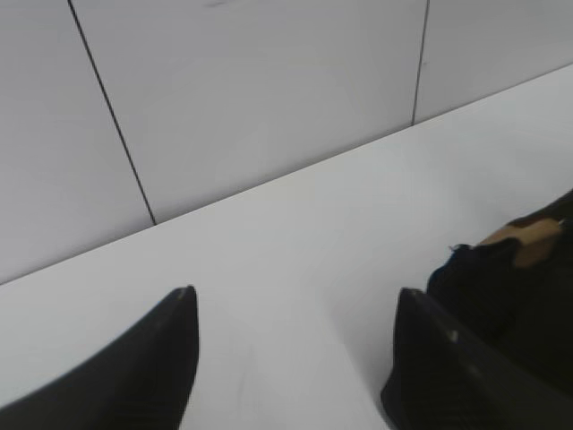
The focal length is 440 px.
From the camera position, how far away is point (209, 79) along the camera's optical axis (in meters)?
0.443

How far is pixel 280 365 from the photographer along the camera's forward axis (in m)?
0.364

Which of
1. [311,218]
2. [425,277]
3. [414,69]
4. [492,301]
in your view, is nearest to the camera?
[492,301]

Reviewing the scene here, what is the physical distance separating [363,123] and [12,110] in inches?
15.42

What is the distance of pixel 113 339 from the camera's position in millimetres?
399

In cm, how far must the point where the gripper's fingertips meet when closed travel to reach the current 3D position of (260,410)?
25.4

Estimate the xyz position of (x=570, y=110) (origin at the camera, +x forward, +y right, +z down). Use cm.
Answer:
(59.9, 38.3, -12.1)

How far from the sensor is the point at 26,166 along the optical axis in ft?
1.335

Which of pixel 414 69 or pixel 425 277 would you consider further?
pixel 414 69

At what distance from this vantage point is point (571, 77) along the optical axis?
0.667 metres

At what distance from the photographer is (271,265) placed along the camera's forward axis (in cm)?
44.4

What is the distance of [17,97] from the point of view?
371mm

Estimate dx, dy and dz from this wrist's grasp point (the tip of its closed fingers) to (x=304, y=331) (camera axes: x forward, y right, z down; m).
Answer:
(0.265, 0.014, 0.082)

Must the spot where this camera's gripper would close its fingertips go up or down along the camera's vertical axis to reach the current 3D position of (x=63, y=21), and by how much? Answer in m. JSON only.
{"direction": "up", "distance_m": 0.174}

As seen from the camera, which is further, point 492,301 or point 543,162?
point 543,162

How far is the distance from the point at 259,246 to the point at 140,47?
0.223 meters

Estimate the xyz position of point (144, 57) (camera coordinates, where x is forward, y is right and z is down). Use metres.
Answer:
(0.402, -0.128, -0.129)

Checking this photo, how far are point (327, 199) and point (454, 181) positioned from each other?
0.149 m

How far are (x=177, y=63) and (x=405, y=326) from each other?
0.373m

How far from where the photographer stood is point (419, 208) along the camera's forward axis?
48.6 cm

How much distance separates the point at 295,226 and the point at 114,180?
196 millimetres

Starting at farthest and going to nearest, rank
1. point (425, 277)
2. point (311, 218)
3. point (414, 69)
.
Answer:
point (414, 69), point (311, 218), point (425, 277)

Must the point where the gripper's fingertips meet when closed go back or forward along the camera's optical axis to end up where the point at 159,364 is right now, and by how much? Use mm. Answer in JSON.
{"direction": "back", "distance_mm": 30}

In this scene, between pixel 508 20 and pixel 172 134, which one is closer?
pixel 172 134

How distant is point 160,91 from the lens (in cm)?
42.6

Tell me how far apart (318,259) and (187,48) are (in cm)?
23.9

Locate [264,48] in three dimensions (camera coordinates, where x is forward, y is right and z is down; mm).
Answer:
(453, -22, -155)
